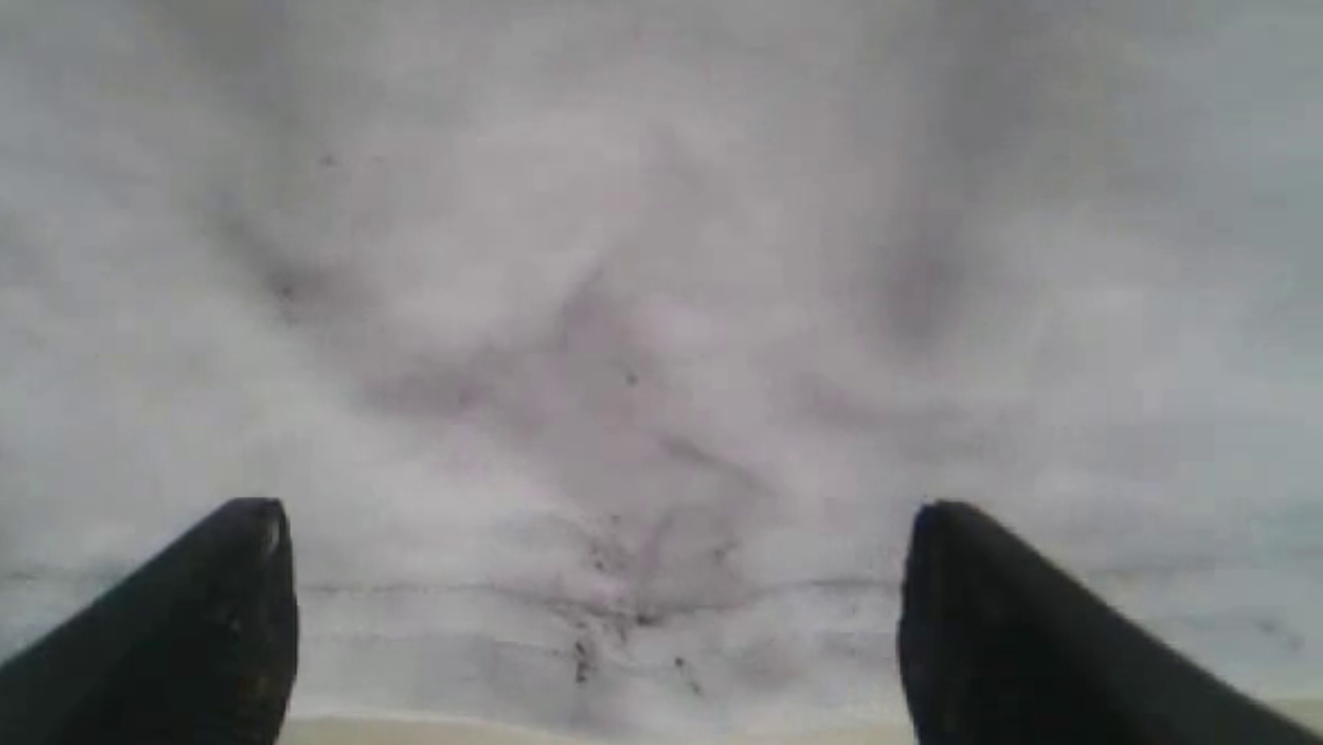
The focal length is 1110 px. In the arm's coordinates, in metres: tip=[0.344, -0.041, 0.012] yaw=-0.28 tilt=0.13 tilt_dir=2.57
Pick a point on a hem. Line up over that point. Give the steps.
Hem: at (604, 644)
Spot straight below the gripper: (621, 439)
Gap right in the picture: about -0.002 m
Gap up in the picture: about -0.031 m
Picture right, in the arm's axes = (cos(yaw), sin(yaw)) = (cos(-0.28), sin(-0.28)) = (0.961, -0.276)
Picture up, in the arm's axes = (-sin(yaw), cos(yaw)) = (0.276, 0.961)
Move = gap right * picture right + gap up * picture up = -0.002 * (0.961, -0.276) + (-0.031) * (0.276, 0.961) = (-0.010, -0.029) m
Goal = tip + move = (0.344, -0.041) + (-0.010, -0.029) = (0.334, -0.070) m
Length of the move = sqrt((-0.010)^2 + (-0.029)^2) = 0.031 m
Lined up to begin with (within 0.02 m)? 0.031 >= 0.02, so no
